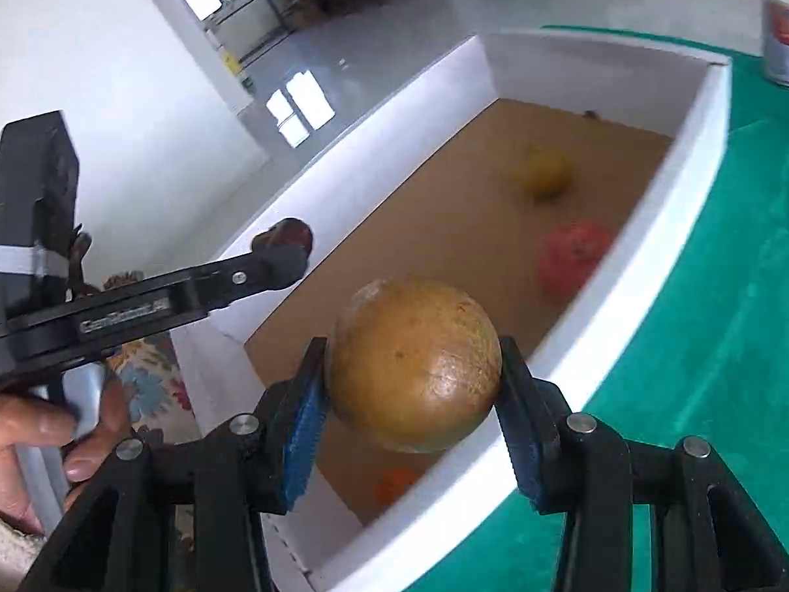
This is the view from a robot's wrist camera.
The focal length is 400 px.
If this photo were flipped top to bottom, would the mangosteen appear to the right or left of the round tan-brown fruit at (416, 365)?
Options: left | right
left
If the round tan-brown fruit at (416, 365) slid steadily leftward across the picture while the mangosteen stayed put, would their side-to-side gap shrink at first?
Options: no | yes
yes
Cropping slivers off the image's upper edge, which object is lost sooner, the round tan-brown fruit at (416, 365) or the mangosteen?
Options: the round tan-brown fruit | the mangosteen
the mangosteen
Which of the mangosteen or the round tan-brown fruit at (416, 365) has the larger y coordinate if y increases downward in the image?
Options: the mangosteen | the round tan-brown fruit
the round tan-brown fruit
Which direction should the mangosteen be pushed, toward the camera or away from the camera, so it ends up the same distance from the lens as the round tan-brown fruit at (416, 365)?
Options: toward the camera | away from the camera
toward the camera
